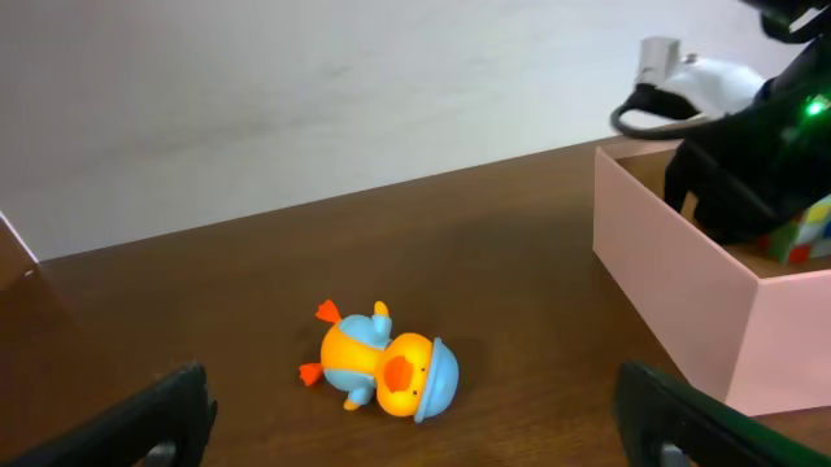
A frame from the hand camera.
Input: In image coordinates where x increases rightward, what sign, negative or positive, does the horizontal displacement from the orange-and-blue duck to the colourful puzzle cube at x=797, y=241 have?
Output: positive
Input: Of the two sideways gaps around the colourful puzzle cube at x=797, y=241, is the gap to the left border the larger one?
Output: yes
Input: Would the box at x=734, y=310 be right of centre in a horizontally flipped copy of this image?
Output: no
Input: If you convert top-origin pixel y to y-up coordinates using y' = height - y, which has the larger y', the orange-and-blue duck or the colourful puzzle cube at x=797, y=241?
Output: the colourful puzzle cube
